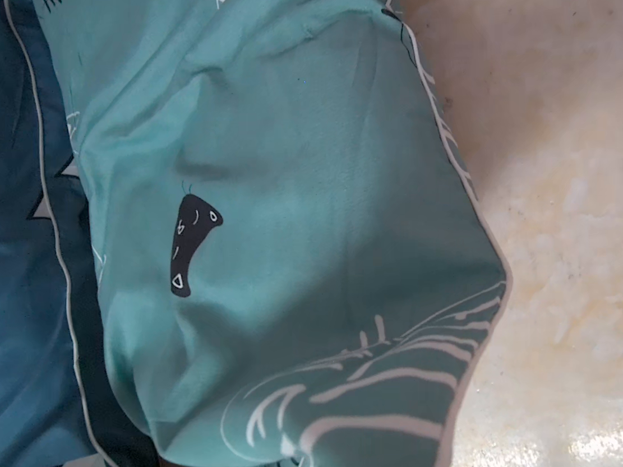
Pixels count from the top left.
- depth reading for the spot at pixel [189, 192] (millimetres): 278
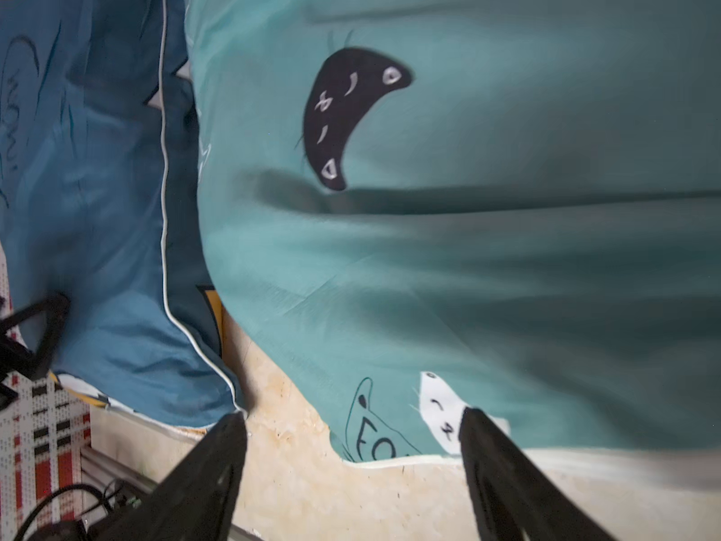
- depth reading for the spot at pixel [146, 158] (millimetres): 304
